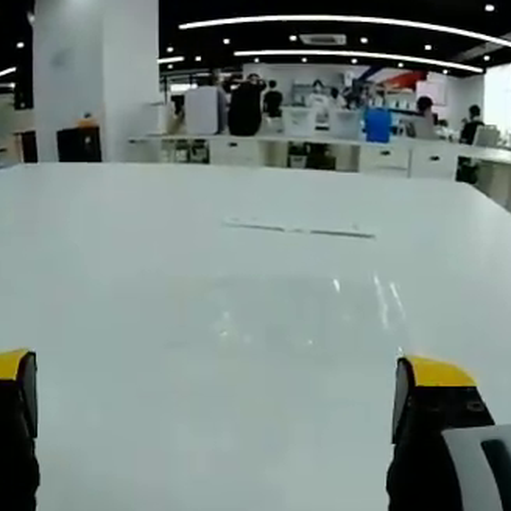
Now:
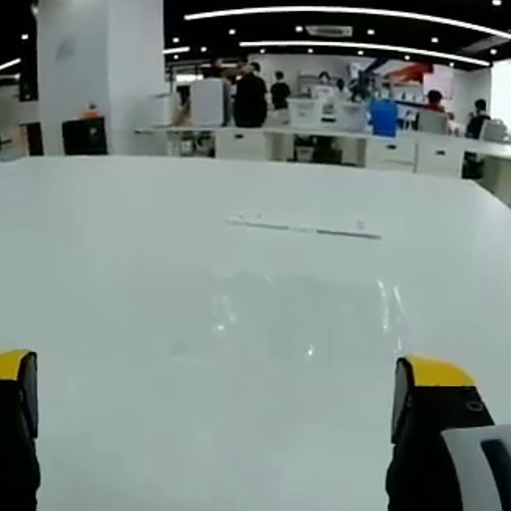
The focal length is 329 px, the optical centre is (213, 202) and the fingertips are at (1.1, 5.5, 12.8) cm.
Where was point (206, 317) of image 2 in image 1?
[204, 319]
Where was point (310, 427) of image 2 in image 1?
[310, 424]
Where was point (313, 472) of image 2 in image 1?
[314, 469]
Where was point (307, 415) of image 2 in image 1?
[307, 412]
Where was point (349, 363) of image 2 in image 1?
[348, 360]
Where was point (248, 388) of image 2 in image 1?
[247, 387]
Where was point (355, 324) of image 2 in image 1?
[354, 322]
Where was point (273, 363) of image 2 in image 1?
[272, 362]
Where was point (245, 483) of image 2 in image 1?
[245, 482]
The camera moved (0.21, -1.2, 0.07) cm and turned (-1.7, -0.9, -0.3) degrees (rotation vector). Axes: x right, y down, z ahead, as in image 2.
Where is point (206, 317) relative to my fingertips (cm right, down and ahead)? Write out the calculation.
In image 1: (204, 319)
Lens distortion: small
Without the rotation = (204, 319) rotated by (1.7, 0.9, 0.3) degrees = (209, 308)
Shift in y = 308 - 317 = -9 px, too small to triangulate
Depth by eye ~ 35.9 cm
Right of the camera ~ -0.8 cm
Down from the camera ~ 13.2 cm
From the fingertips = (right, down, depth) - fingertips = (-0.8, 13.2, 35.9) - (1.1, 5.5, 12.8) = (-1.9, 7.7, 23.1) cm
Is that point where the fingertips would close? no
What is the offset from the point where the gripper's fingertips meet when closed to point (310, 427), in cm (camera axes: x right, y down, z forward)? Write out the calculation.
In image 1: (310, 424)
Lens distortion: too large to triangulate
Depth by eye ~ 20.6 cm
Right of the camera ~ 7.6 cm
Down from the camera ~ 17.7 cm
From the fingertips = (right, down, depth) - fingertips = (7.6, 17.7, 20.6) - (1.1, 5.5, 12.8) = (6.5, 12.2, 7.8) cm
Is that point where the fingertips would close? no
